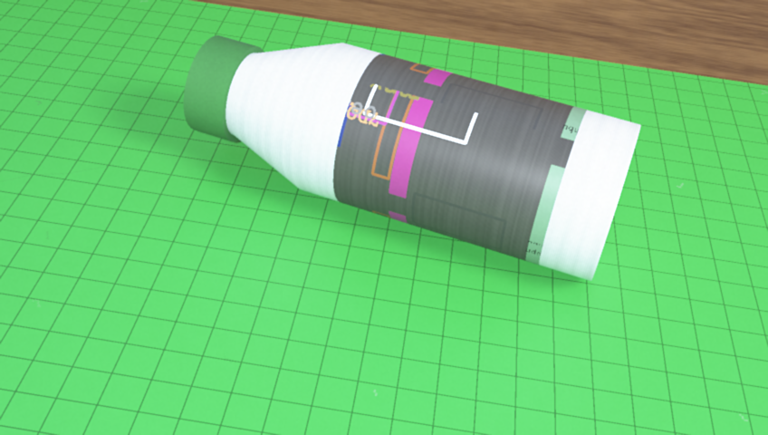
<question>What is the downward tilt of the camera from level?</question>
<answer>40°</answer>
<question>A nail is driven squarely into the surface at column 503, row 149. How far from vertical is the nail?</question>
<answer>42°</answer>
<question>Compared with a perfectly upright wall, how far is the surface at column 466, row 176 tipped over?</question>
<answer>24°</answer>
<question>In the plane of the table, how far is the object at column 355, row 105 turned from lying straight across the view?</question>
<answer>21°</answer>
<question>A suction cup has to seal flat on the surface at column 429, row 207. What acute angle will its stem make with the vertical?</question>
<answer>83°</answer>
